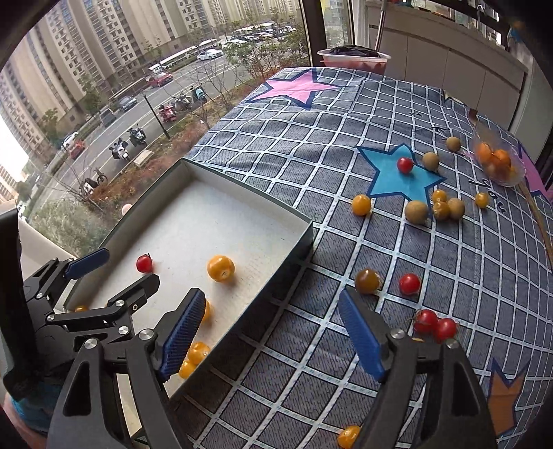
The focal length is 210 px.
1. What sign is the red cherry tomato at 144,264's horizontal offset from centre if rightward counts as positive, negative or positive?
negative
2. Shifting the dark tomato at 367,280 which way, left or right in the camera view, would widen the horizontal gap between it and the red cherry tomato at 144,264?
right
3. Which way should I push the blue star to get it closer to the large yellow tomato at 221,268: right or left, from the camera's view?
left
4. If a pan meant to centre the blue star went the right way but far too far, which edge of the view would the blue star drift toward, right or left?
left
